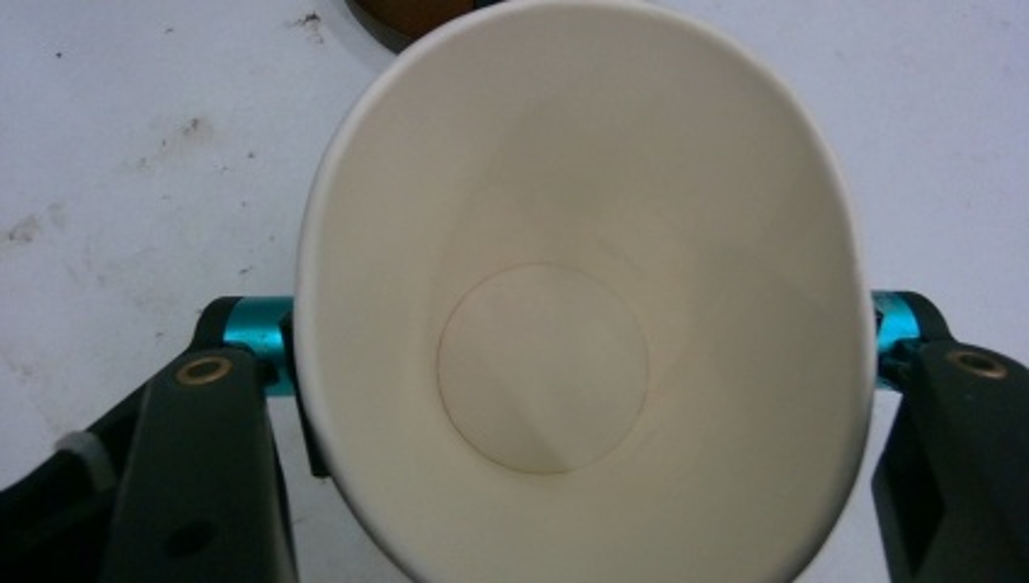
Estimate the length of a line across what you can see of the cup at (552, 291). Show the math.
Physical size ~ 7.9 cm
Edges: (299, 291), (867, 291)
Size in pixels = 867 - 299 = 568 px
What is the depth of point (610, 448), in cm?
10.9
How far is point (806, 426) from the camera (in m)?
0.075
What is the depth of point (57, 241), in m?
0.140
